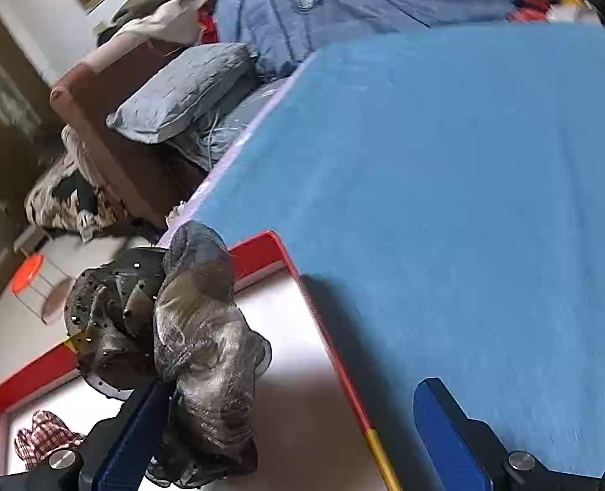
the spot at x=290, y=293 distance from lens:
0.2 m
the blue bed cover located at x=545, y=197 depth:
0.2 m
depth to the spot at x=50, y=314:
1.9 m
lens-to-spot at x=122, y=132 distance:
1.4 m
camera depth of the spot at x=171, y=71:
1.4 m
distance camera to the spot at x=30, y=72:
2.5 m
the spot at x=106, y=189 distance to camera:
1.7 m
